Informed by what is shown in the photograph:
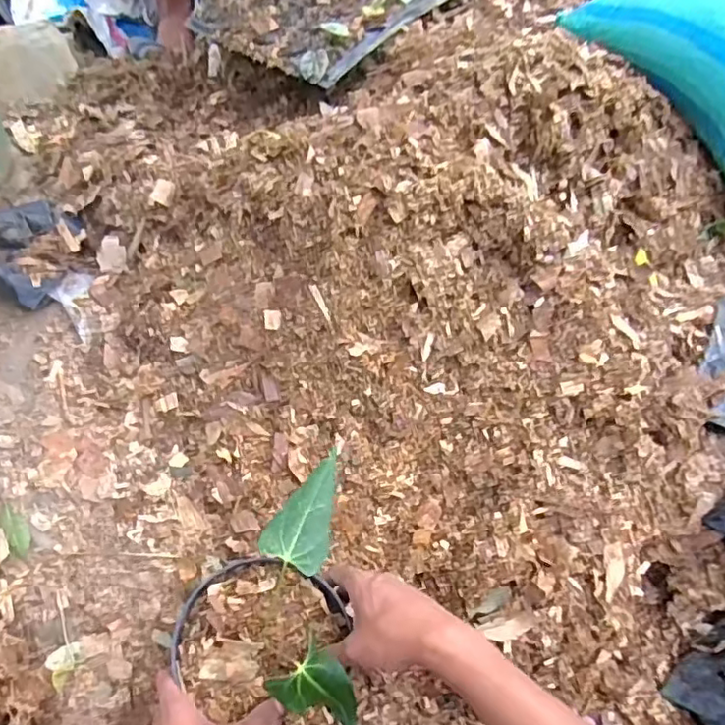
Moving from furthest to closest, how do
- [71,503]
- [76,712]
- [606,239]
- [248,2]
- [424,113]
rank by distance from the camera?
[248,2]
[606,239]
[424,113]
[71,503]
[76,712]

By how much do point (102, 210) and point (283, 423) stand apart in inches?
15.93

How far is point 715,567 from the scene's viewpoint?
68.9cm

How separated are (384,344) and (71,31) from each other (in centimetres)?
101.8

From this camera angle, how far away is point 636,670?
628mm

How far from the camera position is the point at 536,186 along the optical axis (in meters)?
0.803

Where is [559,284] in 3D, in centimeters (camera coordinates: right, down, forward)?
(23.5, -8.8, 76.5)

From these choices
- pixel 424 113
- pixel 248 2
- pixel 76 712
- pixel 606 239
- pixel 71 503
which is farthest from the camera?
pixel 248 2

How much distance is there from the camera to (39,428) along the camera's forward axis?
2.365ft

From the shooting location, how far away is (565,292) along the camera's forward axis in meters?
0.763

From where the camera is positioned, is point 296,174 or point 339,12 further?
point 339,12

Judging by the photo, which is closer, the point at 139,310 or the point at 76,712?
the point at 76,712

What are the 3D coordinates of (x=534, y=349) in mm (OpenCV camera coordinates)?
(208, -11, 759)

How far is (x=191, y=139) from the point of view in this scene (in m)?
0.972

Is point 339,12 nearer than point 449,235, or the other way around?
point 449,235

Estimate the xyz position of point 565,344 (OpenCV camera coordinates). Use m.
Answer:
(0.243, -0.016, 0.756)

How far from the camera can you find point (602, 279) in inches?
30.97

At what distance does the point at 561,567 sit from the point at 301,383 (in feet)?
1.169

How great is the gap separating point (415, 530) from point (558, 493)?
16.4cm

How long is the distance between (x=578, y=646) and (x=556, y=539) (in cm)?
11.0

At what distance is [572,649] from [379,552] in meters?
0.221

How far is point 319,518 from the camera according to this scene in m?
0.504

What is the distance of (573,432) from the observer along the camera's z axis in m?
0.737
